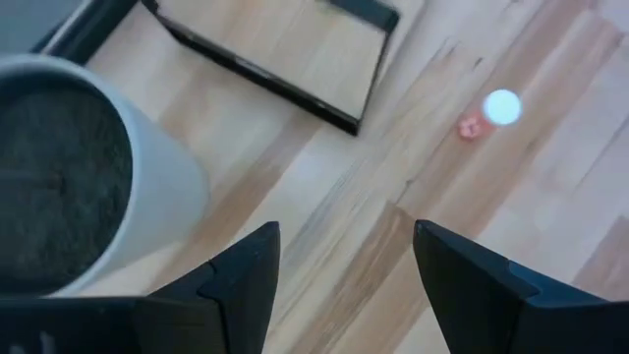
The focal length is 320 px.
Suppose the white pot @ 169,197 gets bumped rightward in the photo. Does that move it toward the centre?
A) no B) yes

B

If I add a logo on one half, which half keeps it off the part of the white pot @ 169,197, right or left?
A) left B) right

B

